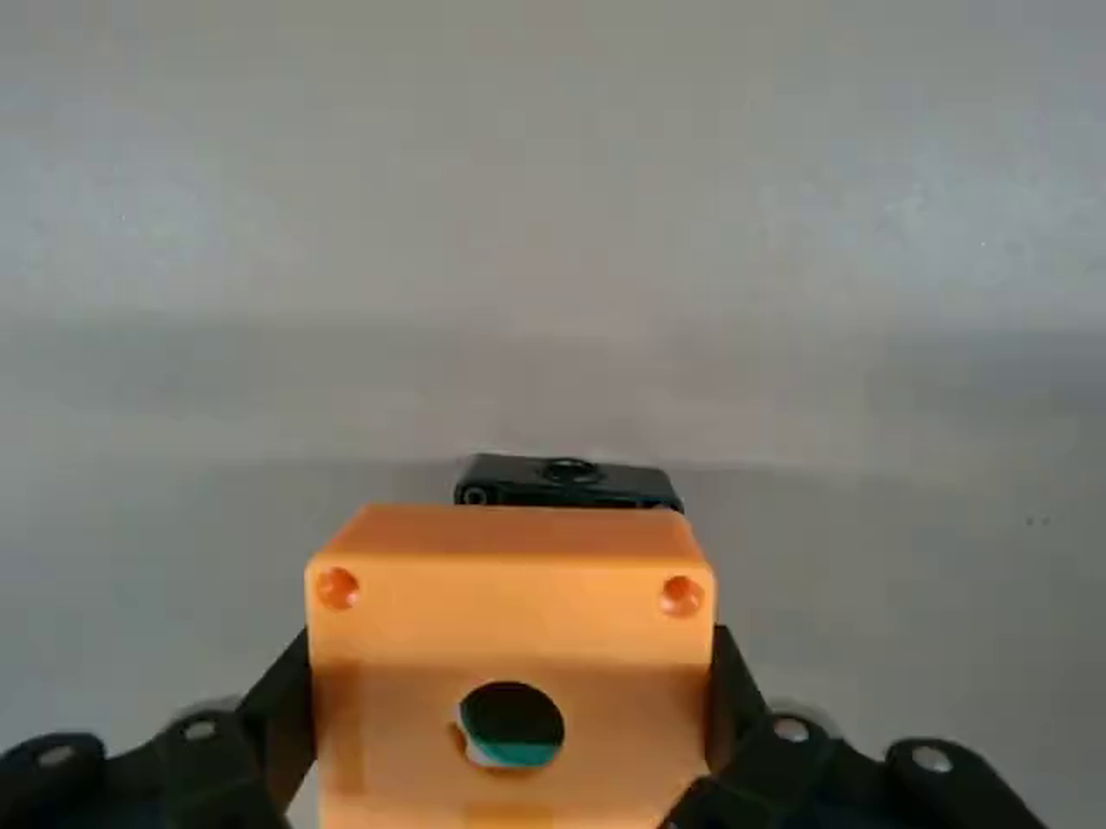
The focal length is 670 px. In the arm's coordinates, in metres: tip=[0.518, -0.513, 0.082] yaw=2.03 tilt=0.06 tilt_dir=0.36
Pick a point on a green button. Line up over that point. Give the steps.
Green button: at (512, 750)
Where the gripper would land: (520, 641)
Error right in the picture ≈ 0.000 m
Error up in the picture ≈ -0.008 m
Picture right, in the arm's axes = (cos(yaw), sin(yaw)) = (cos(2.03), sin(2.03)) = (-0.443, 0.896)
Picture up, in the arm's axes = (-sin(yaw), cos(yaw)) = (-0.896, -0.443)
Move = error right · picture right + error up · picture up = 0.000 · (-0.443, 0.896) + (-0.008) · (-0.896, -0.443) = (0.007, 0.004) m
Goal = tip + move = (0.518, -0.513) + (0.007, 0.004) = (0.525, -0.509) m
Distance to move = √(0.007² + 0.004²) = 0.008 m
Lined up before moving (within 0.02 m)? 0.008 < 0.02, so yes
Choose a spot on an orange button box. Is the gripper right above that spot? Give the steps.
Orange button box: at (512, 665)
Where the gripper would land: (520, 641)
Error right in the picture ≈ 0.001 m
Error up in the picture ≈ 0.011 m (as if seen from straight overhead; perspective puts the point's pixel below the landing spot)
Picture right, in the arm's axes = (cos(yaw), sin(yaw)) = (cos(2.03), sin(2.03)) = (-0.443, 0.896)
Picture up, in the arm's axes = (-sin(yaw), cos(yaw)) = (-0.896, -0.443)
Move = error right · picture right + error up · picture up = 0.001 · (-0.443, 0.896) + 0.011 · (-0.896, -0.443) = (-0.010, -0.004) m
Goal = tip + move = (0.518, -0.513) + (-0.010, -0.004) = (0.508, -0.517) m
Distance to move = √((-0.010)² + (-0.004)²) = 0.011 m
Lined up (within 0.02 m)? 0.011 < 0.02, so yes
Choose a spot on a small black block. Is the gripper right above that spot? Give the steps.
Small black block: at (569, 484)
Where the gripper would land: (520, 641)
Error right in the picture ≈ 0.012 m
Error up in the picture ≈ 0.021 m
Picture right, in the arm's axes = (cos(yaw), sin(yaw)) = (cos(2.03), sin(2.03)) = (-0.443, 0.896)
Picture up, in the arm's axes = (-sin(yaw), cos(yaw)) = (-0.896, -0.443)
Move = error right · picture right + error up · picture up = 0.012 · (-0.443, 0.896) + 0.021 · (-0.896, -0.443) = (-0.024, 0.001) m
Goal = tip + move = (0.518, -0.513) + (-0.024, 0.001) = (0.494, -0.512) m
Distance to move = √((-0.024)² + 0.001²) = 0.024 m
Lined up (within 0.02 m)? 0.024 ≥ 0.02, so no
